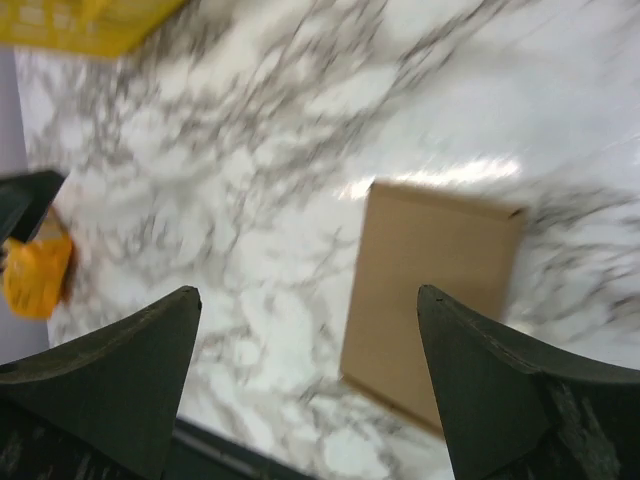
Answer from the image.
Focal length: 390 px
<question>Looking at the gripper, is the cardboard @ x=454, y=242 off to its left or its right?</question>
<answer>right</answer>
